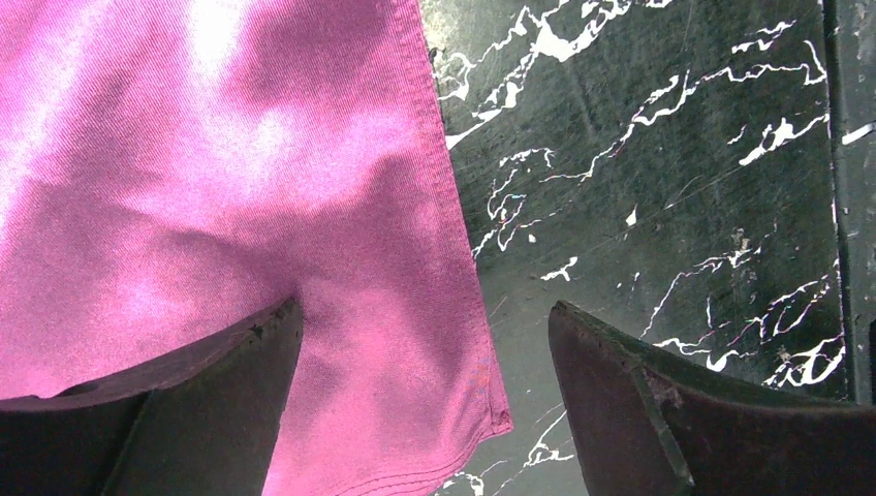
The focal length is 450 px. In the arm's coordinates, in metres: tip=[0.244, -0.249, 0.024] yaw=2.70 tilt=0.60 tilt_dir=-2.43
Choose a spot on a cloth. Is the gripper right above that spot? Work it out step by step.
Cloth: at (226, 173)
Spot straight below the gripper: (415, 292)
Offset right in the image ≈ -0.057 m
Offset up in the image ≈ 0.044 m
Image right, in the arm's axes = (cos(yaw), sin(yaw)) = (cos(2.70), sin(2.70)) = (-0.904, 0.427)
Image up, in the arm's axes = (-sin(yaw), cos(yaw)) = (-0.427, -0.904)
Move = offset right · image right + offset up · image up = -0.057 · (-0.904, 0.427) + 0.044 · (-0.427, -0.904) = (0.033, -0.064) m
Goal = tip + move = (0.244, -0.249) + (0.033, -0.064) = (0.277, -0.313) m
Distance to move = √(0.033² + (-0.064)²) = 0.072 m
Lined up (within 0.02 m)? 0.072 ≥ 0.02, so no
